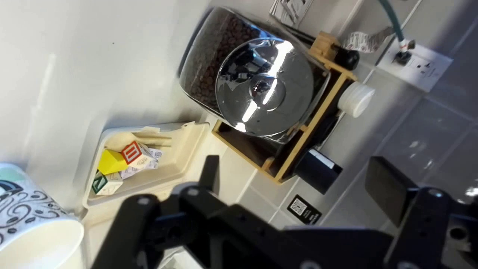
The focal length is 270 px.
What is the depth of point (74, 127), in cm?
34.7
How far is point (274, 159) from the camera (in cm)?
54.4
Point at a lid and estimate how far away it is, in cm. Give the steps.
Pixel: (264, 83)
Opposite edges: (216, 87), (313, 87)
Apparent size = 313 - 216 = 97 px
True size ≈ 12.8 cm
Depth = focal length * true size / apparent size = 270 * 12.8 / 97 = 35.6 cm
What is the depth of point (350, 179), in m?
0.620
